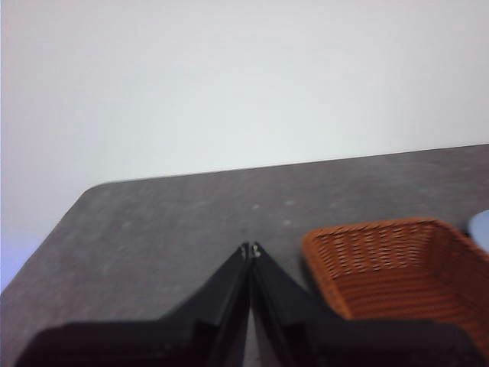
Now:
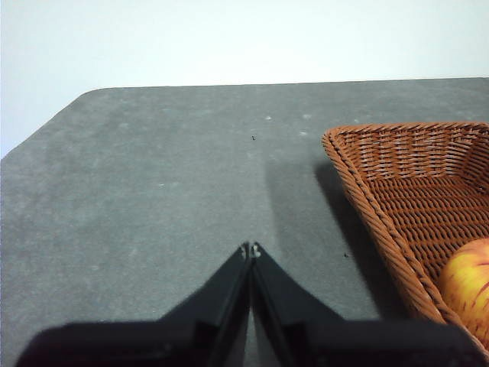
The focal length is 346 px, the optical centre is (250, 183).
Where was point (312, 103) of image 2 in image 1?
[293, 188]
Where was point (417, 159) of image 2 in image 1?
[385, 252]
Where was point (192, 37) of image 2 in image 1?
[184, 135]
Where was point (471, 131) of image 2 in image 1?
[427, 226]
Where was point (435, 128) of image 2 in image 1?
[396, 226]
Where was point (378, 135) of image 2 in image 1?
[350, 235]
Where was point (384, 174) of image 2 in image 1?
[359, 268]
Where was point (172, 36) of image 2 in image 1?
[166, 135]
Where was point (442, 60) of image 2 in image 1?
[405, 138]
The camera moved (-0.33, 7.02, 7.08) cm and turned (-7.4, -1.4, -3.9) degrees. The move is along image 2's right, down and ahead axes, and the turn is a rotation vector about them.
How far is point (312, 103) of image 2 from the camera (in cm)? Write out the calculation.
Same point in image 1: (293, 188)
Lens distortion: small
Corrected for the turn = (293, 188) rotated by (7.4, 1.4, 3.9) degrees = (303, 146)
Shift in y = 146 - 103 = 43 px
Pixels from centre = 146 - 183 = -37 px
Depth = (focal length × move down - pixels from centre × move ahead) / shift = (346 × 7.02 - (-37) × 7.08) / 43 = (2428.92 - (-261.96)) / 43 = 2690.88 / 43 = 62.6 cm
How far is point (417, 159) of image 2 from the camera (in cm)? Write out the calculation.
Same point in image 1: (385, 252)
Lens distortion: small
Corrected for the turn = (385, 252) rotated by (7.4, 1.4, 3.9) degrees = (389, 216)
Shift in y = 216 - 159 = 57 px
Pixels from centre = 216 - 183 = 33 px
Depth = (focal length × move down - pixels from centre × move ahead) / shift = (346 × 7.02 - 33 × 7.08) / 57 = (2428.92 - 233.64) / 57 = 2195.28 / 57 = 38.5 cm
